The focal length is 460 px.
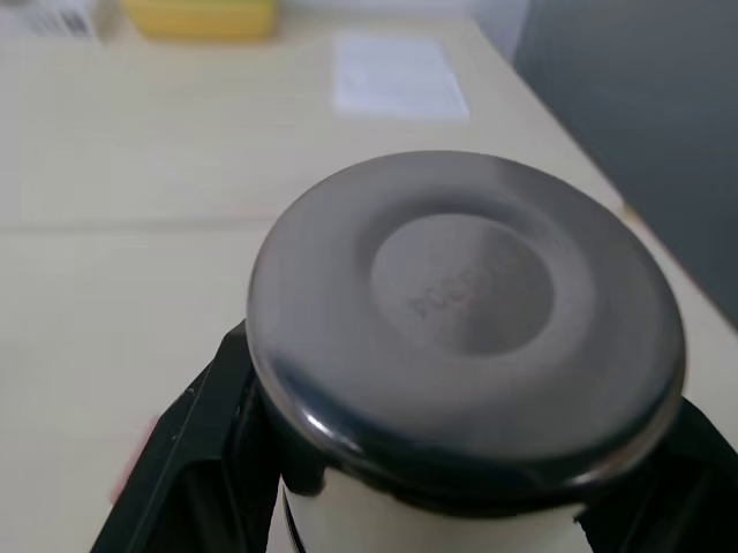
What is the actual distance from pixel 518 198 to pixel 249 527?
0.06 metres

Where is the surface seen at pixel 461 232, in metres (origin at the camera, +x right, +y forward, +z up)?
(0.014, 0.063, 0.006)

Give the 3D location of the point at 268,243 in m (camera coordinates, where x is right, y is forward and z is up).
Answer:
(-0.013, 0.061, 0.004)

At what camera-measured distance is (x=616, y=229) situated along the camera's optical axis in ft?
0.21

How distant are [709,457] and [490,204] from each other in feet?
0.15

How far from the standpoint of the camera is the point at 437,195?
0.07 meters

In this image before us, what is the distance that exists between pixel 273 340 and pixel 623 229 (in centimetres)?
5.0

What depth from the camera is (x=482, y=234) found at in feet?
0.20

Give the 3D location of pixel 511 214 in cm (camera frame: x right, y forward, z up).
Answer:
(2.1, 6.4, 0.9)

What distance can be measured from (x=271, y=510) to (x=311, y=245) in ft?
0.14

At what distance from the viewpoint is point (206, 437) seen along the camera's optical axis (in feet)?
0.19

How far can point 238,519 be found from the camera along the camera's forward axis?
0.06m

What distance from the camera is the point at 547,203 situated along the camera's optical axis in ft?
0.22

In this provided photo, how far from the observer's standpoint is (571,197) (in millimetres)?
67

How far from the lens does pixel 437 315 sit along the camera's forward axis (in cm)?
5.7

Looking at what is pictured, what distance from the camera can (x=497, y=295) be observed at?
0.06 m
